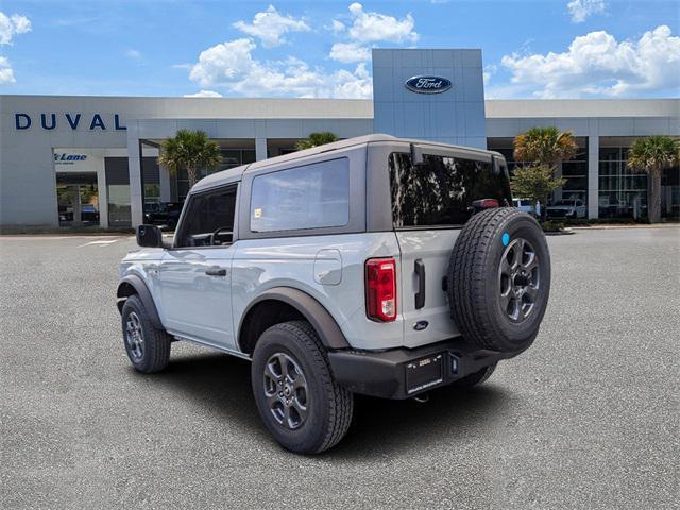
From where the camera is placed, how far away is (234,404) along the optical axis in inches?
173

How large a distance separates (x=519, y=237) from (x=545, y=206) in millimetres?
29453

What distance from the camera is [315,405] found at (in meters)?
3.22

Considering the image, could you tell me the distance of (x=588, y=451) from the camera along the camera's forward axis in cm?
336

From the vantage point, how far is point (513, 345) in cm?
335

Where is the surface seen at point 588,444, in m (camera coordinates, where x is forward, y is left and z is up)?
(3.44, -1.61, -1.23)

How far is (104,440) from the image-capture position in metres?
3.70

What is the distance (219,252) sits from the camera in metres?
4.17

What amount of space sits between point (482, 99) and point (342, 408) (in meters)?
33.2

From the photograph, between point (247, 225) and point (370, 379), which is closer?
point (370, 379)

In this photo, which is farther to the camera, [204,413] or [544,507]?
[204,413]

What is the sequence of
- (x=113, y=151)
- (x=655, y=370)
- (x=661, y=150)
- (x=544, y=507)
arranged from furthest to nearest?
(x=113, y=151) > (x=661, y=150) > (x=655, y=370) > (x=544, y=507)

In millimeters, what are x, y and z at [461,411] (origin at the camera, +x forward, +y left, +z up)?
(4066, -935, -1204)

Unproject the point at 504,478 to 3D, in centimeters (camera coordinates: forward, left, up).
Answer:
(304, -94, -129)

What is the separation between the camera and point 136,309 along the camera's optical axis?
17.2ft

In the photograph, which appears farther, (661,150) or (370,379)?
(661,150)

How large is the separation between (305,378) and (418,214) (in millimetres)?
1250

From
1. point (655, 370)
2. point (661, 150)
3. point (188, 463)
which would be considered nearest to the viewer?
point (188, 463)

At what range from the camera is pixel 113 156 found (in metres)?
39.6

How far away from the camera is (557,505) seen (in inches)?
109

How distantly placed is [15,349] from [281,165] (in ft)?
15.1

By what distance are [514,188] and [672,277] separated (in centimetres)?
1927

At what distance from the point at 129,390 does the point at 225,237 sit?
5.62ft
